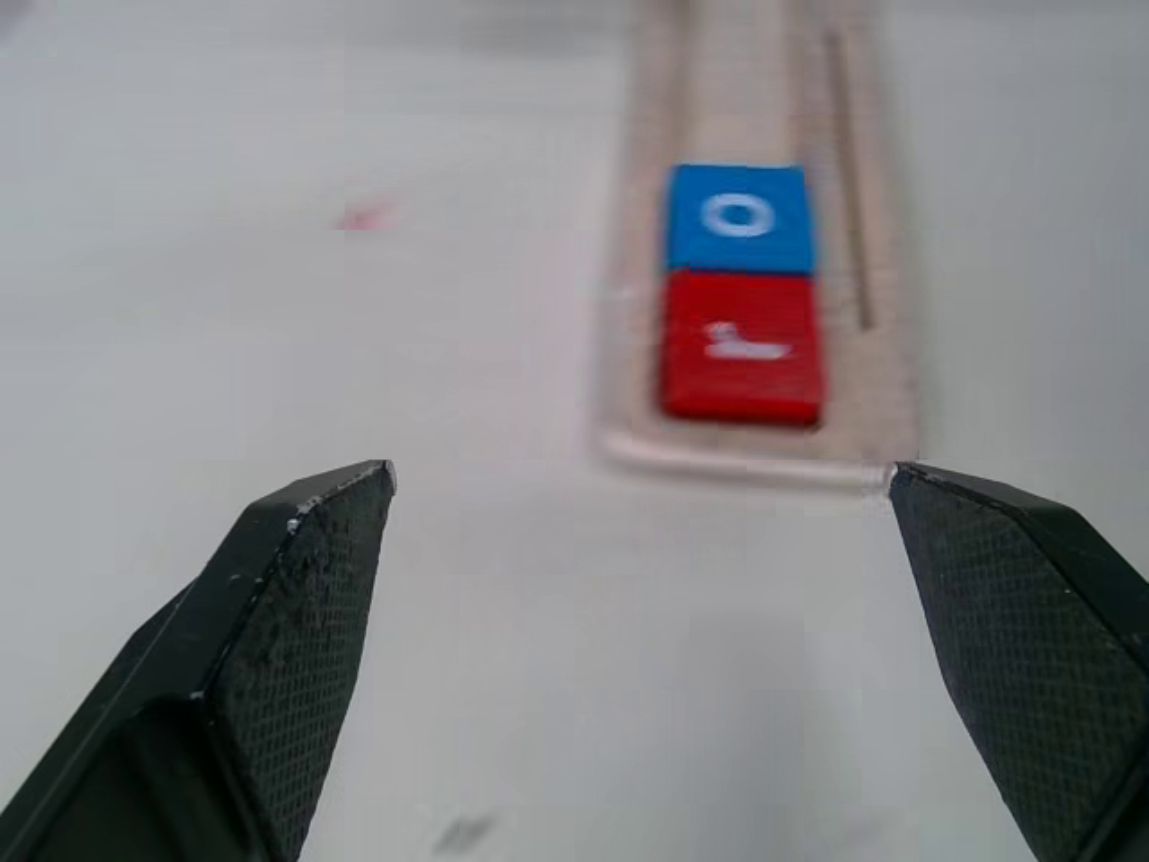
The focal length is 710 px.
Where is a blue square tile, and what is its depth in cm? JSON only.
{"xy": [740, 219], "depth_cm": 15.6}
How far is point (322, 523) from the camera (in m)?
0.075
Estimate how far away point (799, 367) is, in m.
0.140
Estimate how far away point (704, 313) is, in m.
0.146
